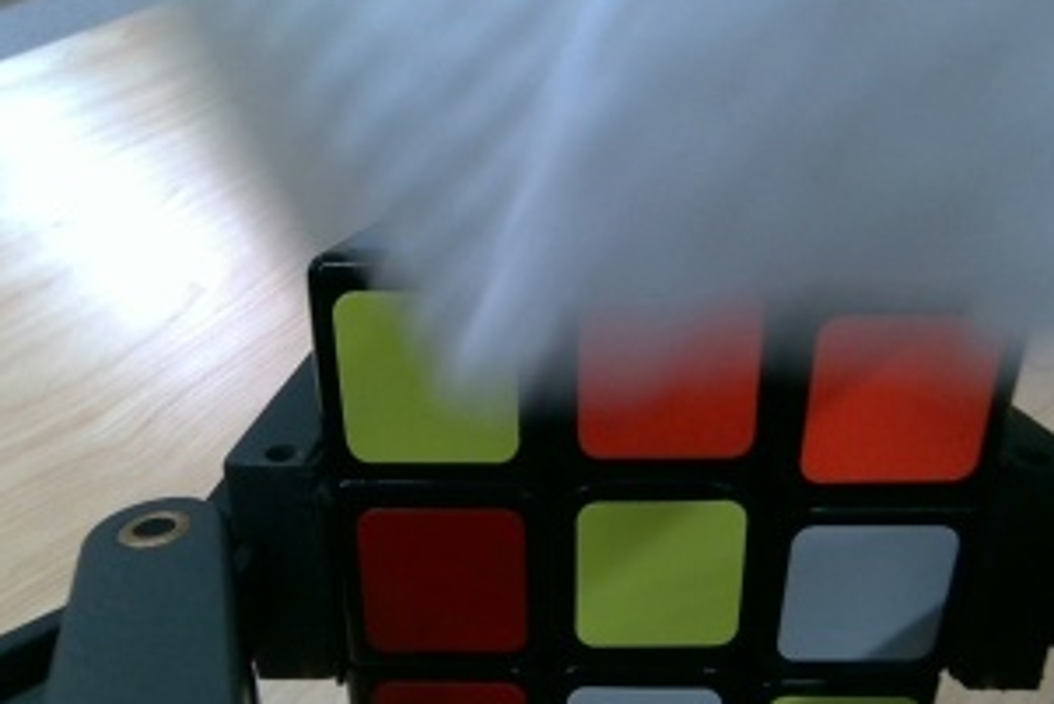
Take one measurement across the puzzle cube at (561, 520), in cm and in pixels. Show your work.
Real span ≈ 6.2 cm
Edges: (330, 520), (982, 520)
Span in pixels = 982 − 330 = 652 px
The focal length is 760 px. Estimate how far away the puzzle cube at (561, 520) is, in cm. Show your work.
Depth = focal length × real span ÷ span in pixels = 760 × 6.2 ÷ 652 = 7.2 cm
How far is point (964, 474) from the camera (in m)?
0.070
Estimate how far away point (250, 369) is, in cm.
23.5
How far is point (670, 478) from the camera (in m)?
0.071
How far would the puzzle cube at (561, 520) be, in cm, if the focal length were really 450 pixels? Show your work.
Depth = focal length × real span ÷ span in pixels = 450 × 6.2 ÷ 652 = 4.3 cm
